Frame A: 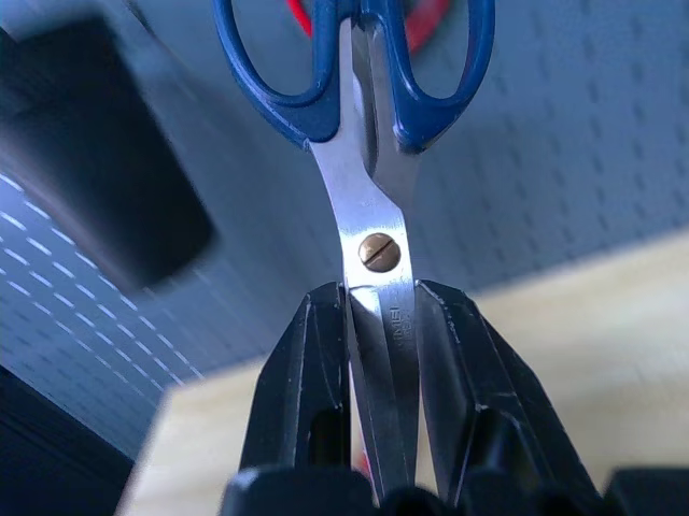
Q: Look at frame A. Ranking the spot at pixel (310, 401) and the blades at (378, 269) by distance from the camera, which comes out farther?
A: the blades at (378, 269)
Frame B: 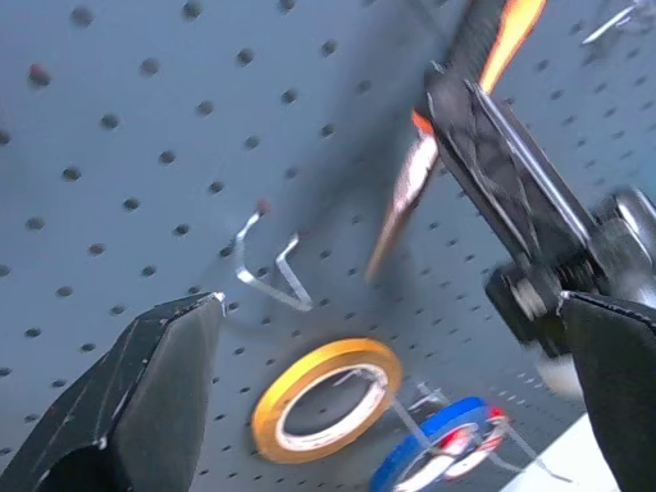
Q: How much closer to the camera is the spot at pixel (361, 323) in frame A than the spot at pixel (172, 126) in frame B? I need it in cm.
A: 9.6 cm
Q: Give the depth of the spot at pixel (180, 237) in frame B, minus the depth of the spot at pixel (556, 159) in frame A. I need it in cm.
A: -4.5 cm
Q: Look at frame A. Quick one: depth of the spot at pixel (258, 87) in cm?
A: 9.9 cm
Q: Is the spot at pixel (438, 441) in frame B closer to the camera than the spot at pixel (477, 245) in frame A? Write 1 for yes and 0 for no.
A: 0
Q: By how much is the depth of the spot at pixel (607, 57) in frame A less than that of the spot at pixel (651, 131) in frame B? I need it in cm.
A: 9.4 cm
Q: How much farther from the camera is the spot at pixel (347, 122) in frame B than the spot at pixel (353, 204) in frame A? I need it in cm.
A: 12.7 cm
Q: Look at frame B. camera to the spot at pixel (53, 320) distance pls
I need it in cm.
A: 21.9 cm
